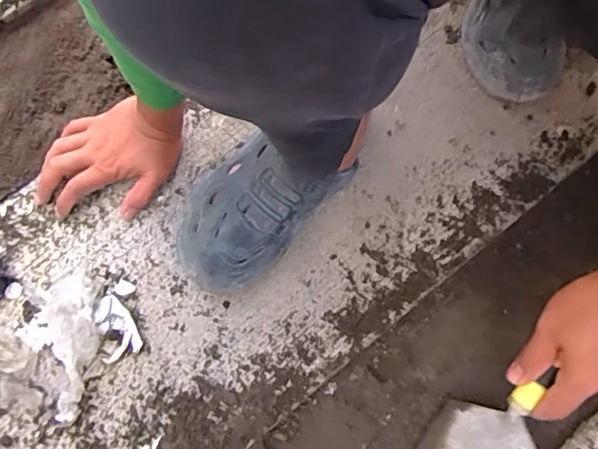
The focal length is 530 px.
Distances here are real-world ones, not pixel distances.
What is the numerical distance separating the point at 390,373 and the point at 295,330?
0.115 meters

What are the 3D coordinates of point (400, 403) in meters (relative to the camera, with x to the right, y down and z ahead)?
(0.110, 0.195, 0.579)

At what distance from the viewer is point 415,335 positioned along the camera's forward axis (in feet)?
1.967

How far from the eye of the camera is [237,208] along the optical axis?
0.563 m

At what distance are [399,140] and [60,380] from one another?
472 millimetres

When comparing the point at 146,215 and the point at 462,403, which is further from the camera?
the point at 146,215

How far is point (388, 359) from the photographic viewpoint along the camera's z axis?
595 mm

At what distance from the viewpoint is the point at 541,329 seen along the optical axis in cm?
46.0

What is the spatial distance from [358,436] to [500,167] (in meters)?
0.350

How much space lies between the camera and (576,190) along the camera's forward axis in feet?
2.138

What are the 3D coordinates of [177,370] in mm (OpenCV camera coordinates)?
(-132, 159, 578)

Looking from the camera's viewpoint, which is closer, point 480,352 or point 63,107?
point 480,352

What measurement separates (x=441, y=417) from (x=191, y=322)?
28.5 cm

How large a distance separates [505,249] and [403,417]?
0.746 feet

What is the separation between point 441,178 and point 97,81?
1.485ft

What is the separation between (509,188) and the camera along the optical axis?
0.630 metres

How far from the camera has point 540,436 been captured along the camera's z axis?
0.561 metres

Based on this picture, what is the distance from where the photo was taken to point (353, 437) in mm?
568

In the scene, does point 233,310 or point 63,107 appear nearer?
point 233,310

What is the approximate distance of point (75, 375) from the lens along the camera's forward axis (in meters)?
0.527

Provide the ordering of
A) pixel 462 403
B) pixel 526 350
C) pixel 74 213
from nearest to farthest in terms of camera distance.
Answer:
pixel 526 350
pixel 462 403
pixel 74 213

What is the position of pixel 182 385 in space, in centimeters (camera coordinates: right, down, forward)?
(-12.6, 17.4, 57.4)

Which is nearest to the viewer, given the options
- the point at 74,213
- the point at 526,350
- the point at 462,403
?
the point at 526,350
